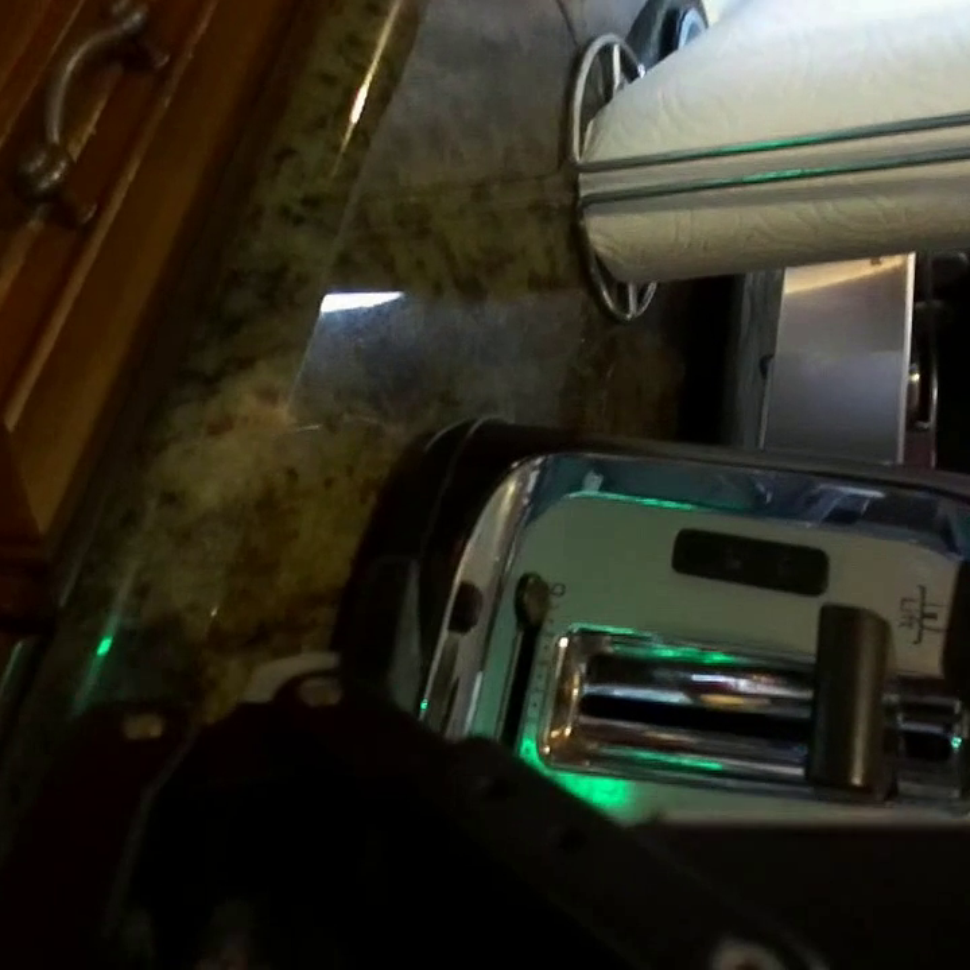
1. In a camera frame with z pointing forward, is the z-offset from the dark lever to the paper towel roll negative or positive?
Positive.
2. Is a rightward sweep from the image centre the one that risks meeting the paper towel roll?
Yes.
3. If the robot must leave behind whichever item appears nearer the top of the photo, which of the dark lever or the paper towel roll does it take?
The dark lever.
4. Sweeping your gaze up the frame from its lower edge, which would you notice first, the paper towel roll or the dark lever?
The dark lever.
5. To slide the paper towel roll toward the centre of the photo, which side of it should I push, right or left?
Right.
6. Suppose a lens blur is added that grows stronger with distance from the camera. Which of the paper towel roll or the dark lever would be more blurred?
The paper towel roll.
